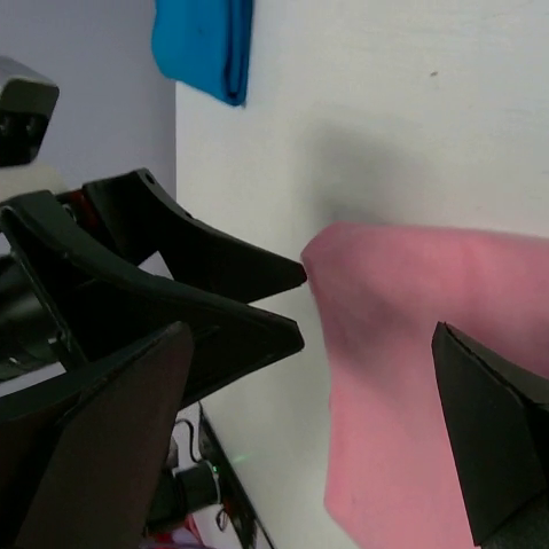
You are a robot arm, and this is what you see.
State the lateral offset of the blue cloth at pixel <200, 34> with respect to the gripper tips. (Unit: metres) Approximately 0.127 m to the left.
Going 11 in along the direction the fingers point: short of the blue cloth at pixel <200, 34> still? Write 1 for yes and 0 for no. 1
